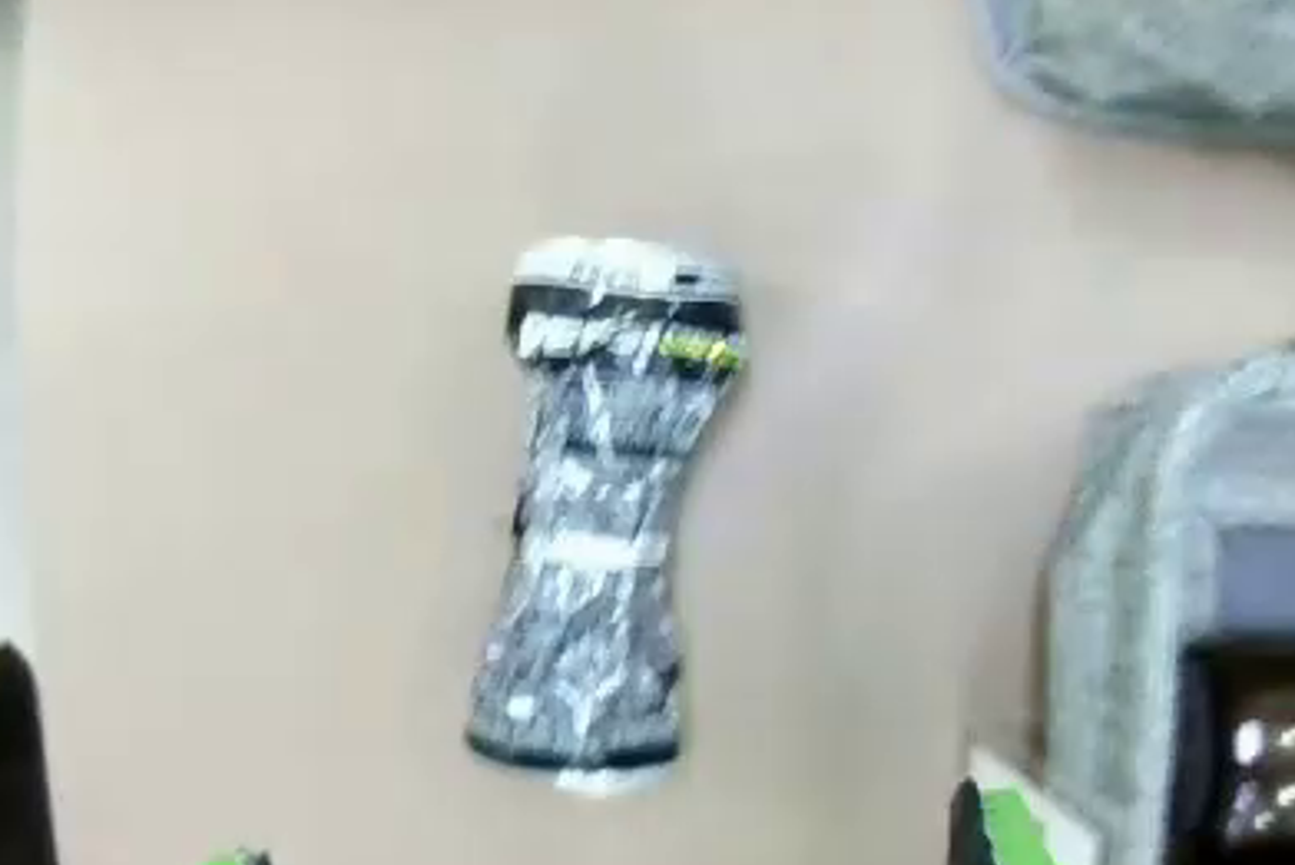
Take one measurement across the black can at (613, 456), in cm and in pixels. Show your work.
Actual size ≈ 12.8 cm
Endpoints: (579, 793), (635, 239)
Size in pixels = √((635 - 579)² + (793 - 239)²) = 557 px
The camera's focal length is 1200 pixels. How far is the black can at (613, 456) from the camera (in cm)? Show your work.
Distance from the camera = focal length × actual size / size in pixels = 1200 × 12.8 / 557 = 27.6 cm
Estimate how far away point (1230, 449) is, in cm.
26.6
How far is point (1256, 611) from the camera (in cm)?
27.4
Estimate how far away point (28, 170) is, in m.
0.366
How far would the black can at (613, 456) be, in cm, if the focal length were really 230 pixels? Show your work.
Distance from the camera = focal length × actual size / size in pixels = 230 × 12.8 / 557 = 5.3 cm
